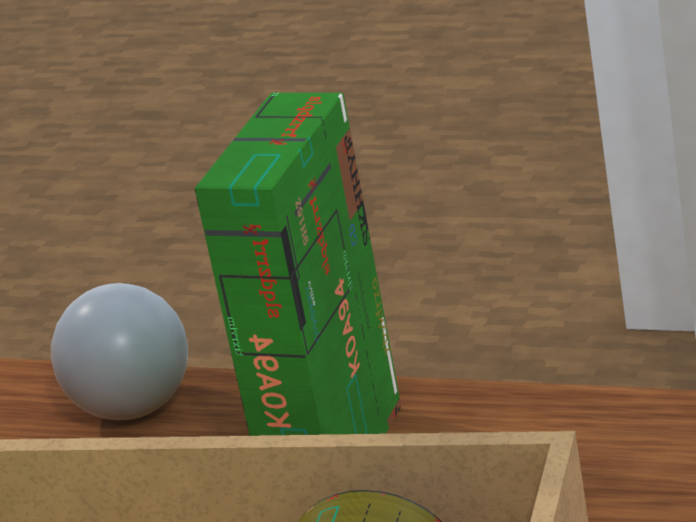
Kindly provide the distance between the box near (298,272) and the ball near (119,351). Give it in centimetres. Roughly 14.7cm
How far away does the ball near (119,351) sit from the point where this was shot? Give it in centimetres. Roughly 112.9cm
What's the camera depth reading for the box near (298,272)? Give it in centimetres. Roughly 101.7cm
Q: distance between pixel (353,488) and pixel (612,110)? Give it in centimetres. Roughly 171.6cm
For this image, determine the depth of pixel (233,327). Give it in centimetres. Roughly 103.1cm
